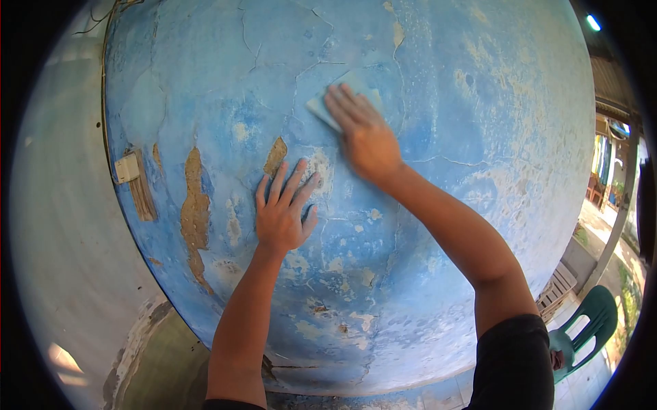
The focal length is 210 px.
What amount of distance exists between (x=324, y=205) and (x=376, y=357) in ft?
2.32

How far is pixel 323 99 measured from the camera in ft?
1.01

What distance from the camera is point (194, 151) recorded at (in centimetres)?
34.5

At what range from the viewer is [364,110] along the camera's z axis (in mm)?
290

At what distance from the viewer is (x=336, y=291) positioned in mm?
504

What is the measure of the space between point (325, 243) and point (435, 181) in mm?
258

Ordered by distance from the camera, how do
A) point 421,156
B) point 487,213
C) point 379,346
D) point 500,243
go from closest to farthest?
point 500,243 < point 421,156 < point 487,213 < point 379,346

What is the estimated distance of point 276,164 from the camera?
363mm

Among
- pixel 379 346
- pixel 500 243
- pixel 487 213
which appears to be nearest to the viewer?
pixel 500 243

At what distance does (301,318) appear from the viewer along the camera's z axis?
0.56 metres

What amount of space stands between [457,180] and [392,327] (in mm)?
489

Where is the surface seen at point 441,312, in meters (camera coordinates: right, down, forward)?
(0.357, 0.331, 0.564)

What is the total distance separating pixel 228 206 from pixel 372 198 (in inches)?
11.58

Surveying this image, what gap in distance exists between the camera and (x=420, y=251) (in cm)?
44.8

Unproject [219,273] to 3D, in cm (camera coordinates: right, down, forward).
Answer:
(-30.0, 16.4, 48.5)

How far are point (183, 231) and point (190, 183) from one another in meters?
0.14

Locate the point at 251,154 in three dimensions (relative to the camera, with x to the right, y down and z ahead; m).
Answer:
(-0.149, -0.104, 0.355)

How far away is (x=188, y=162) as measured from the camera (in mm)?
354

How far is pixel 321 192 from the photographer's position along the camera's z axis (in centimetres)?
38.7

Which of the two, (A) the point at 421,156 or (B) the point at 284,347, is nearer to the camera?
(A) the point at 421,156

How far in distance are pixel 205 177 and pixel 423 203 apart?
0.40 metres

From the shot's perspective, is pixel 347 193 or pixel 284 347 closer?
pixel 347 193

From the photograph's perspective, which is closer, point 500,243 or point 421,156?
point 500,243
